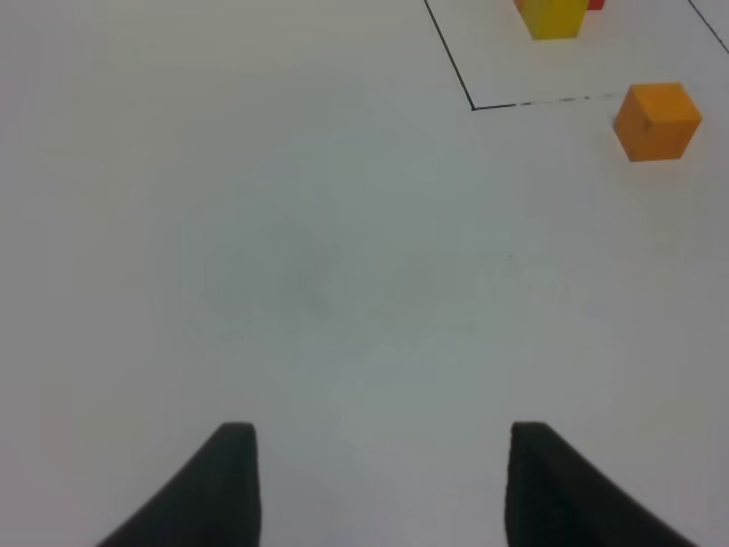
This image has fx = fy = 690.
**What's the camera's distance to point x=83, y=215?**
0.461 m from the camera.

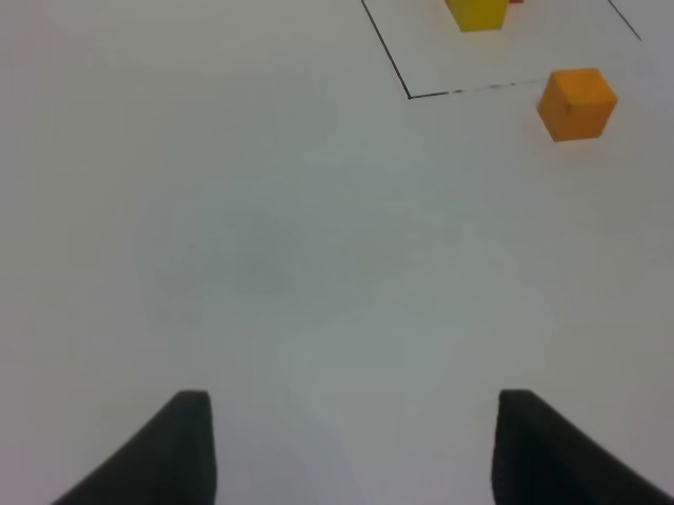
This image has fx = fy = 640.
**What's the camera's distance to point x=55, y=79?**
0.541 m from the camera.

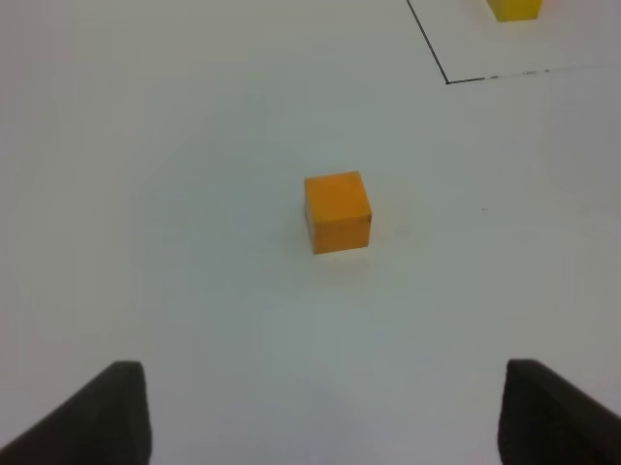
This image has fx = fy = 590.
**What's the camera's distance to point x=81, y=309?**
0.401 m from the camera.

